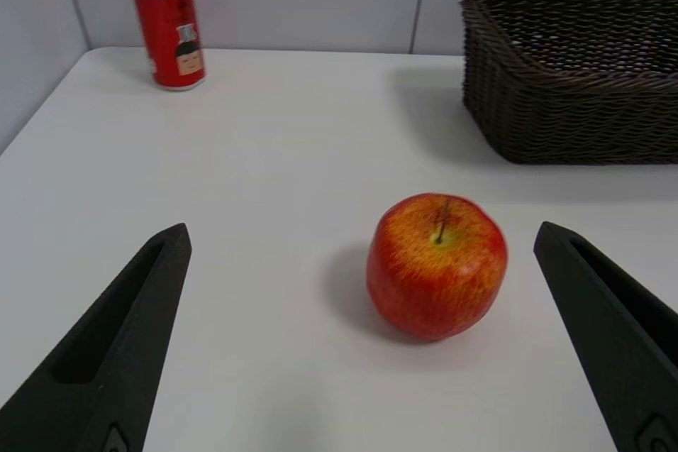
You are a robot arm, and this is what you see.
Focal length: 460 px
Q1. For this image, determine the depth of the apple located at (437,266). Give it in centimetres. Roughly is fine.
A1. About 23 cm from the camera.

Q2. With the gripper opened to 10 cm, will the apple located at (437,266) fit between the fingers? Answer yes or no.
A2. yes

